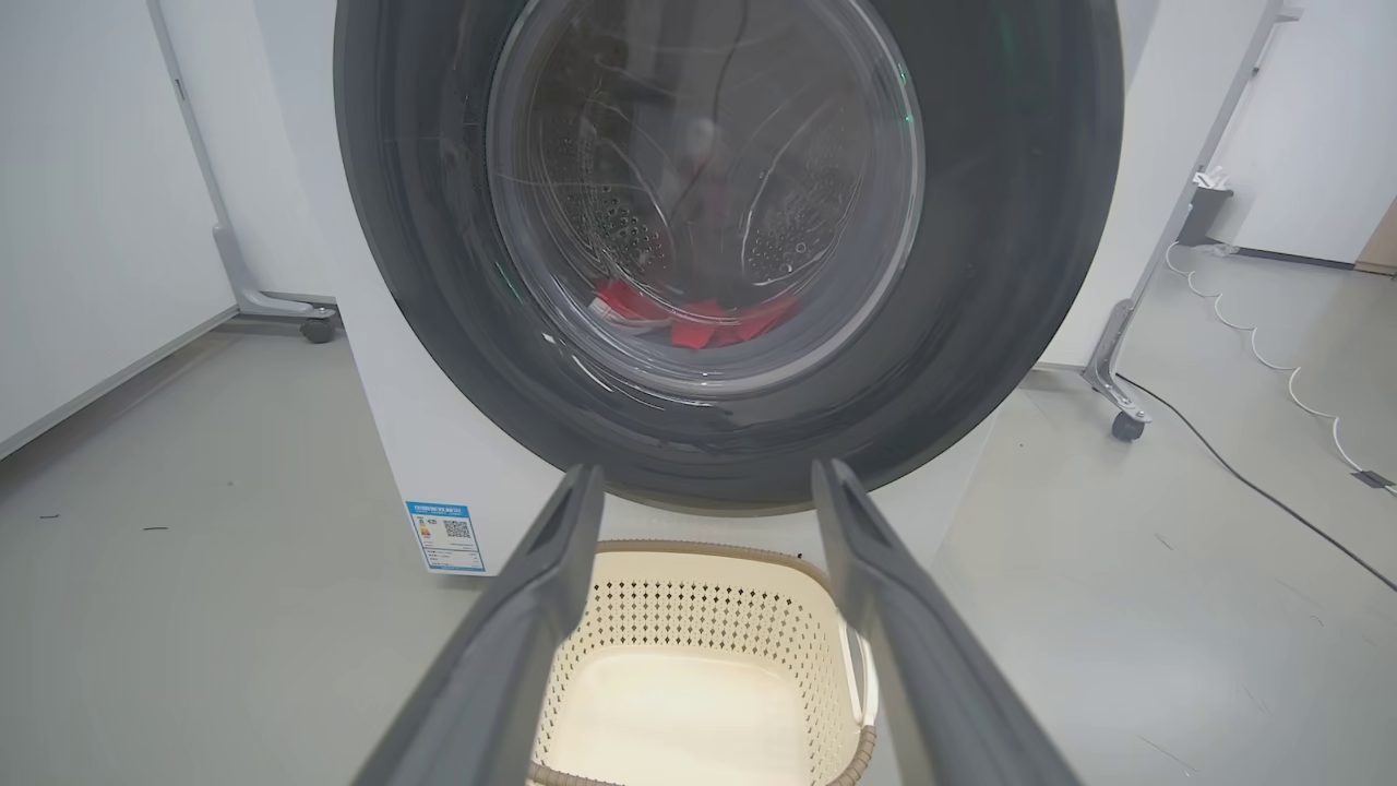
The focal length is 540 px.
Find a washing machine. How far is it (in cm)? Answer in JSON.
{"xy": [711, 222], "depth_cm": 42.3}
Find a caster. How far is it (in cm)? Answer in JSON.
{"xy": [1127, 427], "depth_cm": 93.3}
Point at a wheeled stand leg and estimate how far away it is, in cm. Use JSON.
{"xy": [1098, 372], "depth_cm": 102.7}
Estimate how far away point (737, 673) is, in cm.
50.9
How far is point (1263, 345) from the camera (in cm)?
135.7
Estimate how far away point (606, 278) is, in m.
0.433
